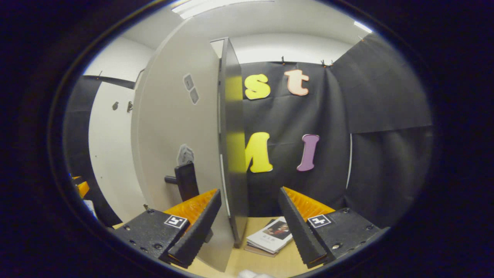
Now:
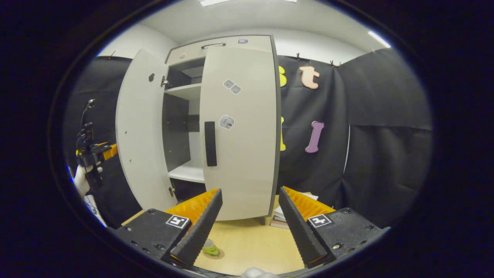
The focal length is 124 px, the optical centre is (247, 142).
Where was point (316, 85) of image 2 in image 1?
[306, 90]
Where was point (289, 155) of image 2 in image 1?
[277, 176]
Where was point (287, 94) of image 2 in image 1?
[272, 105]
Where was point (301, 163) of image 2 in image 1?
[293, 183]
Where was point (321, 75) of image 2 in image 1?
[311, 78]
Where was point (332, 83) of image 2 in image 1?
[325, 86]
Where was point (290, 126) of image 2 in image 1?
[276, 143]
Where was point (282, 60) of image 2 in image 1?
[265, 67]
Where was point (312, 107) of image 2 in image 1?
[303, 118]
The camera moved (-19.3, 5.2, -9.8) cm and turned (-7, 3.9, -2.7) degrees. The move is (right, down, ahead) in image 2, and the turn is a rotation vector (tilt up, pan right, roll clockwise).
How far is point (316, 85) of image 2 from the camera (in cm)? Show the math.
Same point in image 1: (306, 90)
Lens distortion: too large to triangulate
Depth: about 85.4 cm
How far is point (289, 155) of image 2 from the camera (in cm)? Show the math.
Same point in image 1: (277, 176)
Lens distortion: too large to triangulate
Depth: about 96.6 cm
